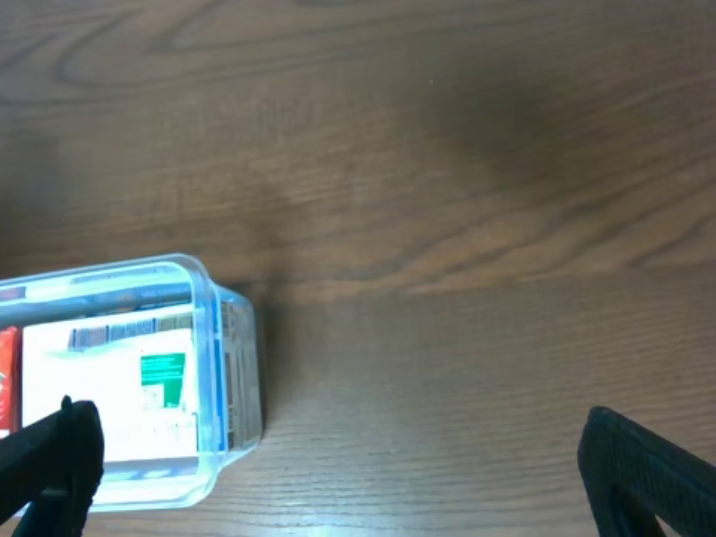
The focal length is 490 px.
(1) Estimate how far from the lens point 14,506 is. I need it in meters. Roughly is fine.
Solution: 0.07 m
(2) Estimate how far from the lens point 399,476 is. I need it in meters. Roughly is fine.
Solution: 0.31 m
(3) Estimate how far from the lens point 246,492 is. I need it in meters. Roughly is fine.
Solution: 0.33 m
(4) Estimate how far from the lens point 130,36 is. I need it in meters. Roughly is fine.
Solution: 0.42 m
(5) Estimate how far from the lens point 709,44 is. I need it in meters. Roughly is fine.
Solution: 0.33 m
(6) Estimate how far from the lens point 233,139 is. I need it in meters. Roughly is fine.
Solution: 0.38 m
